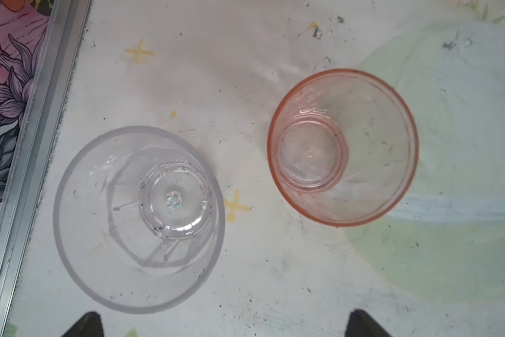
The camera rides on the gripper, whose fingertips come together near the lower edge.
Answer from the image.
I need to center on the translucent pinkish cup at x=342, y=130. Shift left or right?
right
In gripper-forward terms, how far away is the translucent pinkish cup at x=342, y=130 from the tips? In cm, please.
14.4
